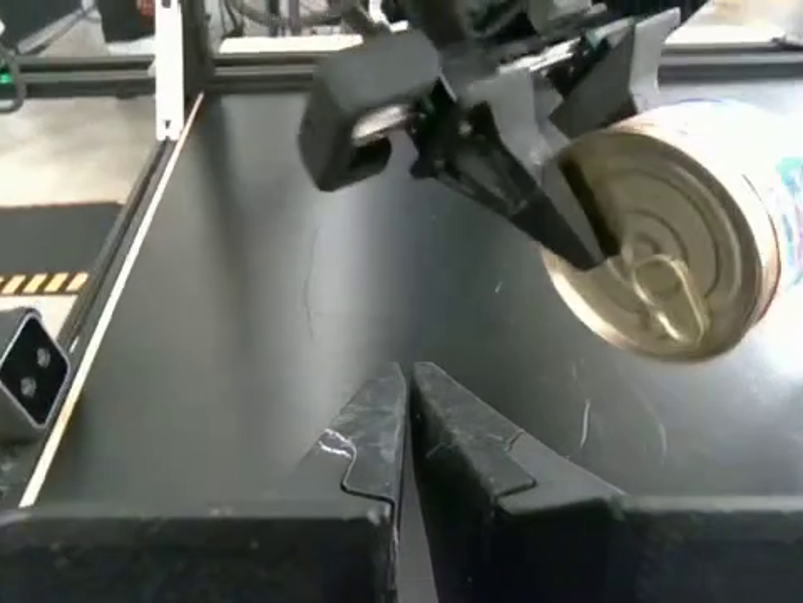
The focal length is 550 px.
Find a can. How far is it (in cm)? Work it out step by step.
Position in the image: (703, 181)
Opposite edges: (593, 132), (768, 308)
Size in pixels = √((768 - 593)² + (308 - 132)²) = 248 px
Real size ≈ 7.4 cm
Depth = focal length × real size / size in pixels = 550 × 7.4 / 248 = 16.4 cm
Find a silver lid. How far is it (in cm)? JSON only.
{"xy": [676, 295], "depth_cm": 17.7}
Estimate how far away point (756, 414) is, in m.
0.27
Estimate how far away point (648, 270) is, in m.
0.18
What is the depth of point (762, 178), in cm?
15.2
